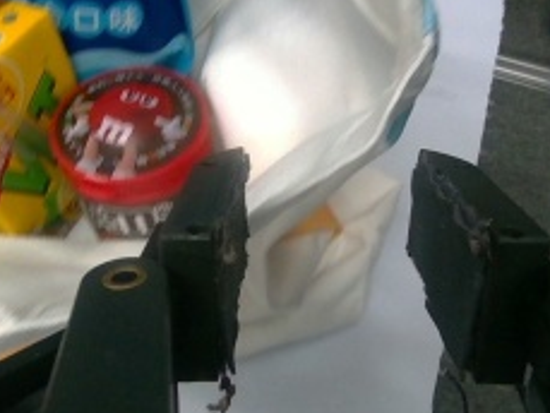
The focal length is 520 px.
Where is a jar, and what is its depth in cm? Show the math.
Position in the image: (130, 140)
Edge pixels: (71, 183), (208, 107)
Apparent size = sqrt((208 - 71)^2 + (183 - 107)^2) = 157 px
True size ≈ 6.2 cm
Depth = focal length * true size / apparent size = 520 * 6.2 / 157 = 20.5 cm
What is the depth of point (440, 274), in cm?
8.7
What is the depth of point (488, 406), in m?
0.837
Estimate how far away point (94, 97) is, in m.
0.220
